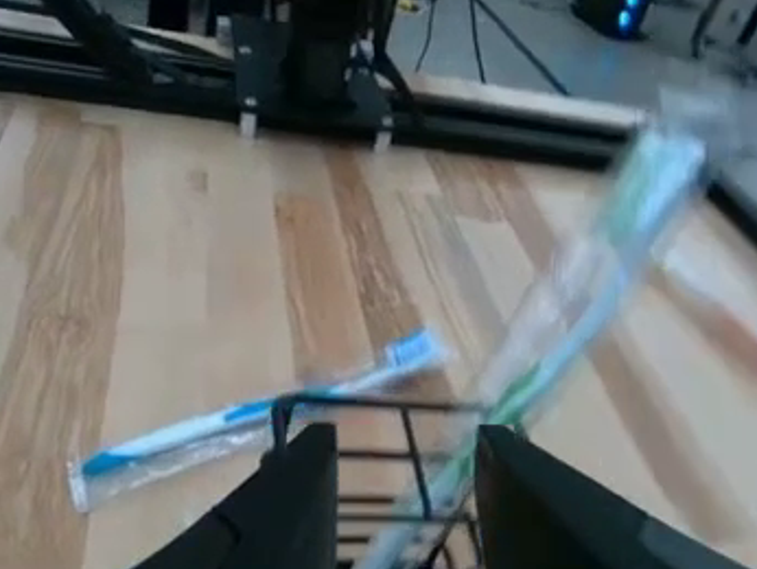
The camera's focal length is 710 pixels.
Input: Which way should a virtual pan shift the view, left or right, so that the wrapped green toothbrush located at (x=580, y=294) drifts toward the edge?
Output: left
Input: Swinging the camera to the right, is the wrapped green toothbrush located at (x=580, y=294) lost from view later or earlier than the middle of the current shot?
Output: later
